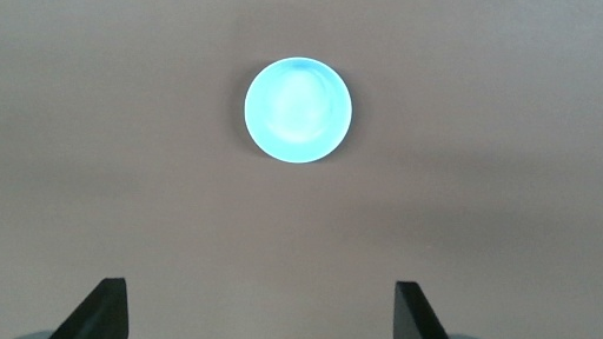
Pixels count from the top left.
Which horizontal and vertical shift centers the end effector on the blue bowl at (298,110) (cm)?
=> 2 centimeters right, 4 centimeters up
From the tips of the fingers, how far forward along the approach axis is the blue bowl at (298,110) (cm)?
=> around 39 centimeters
